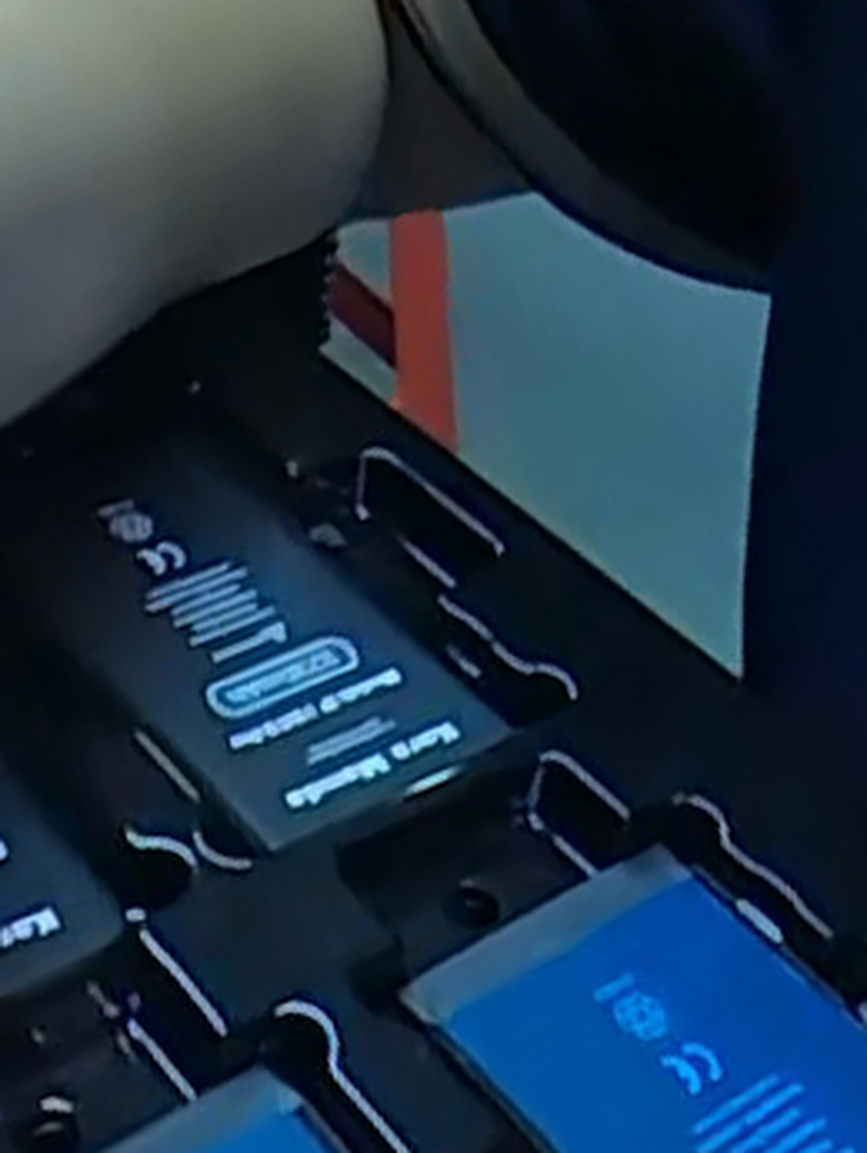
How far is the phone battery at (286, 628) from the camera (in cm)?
28.0
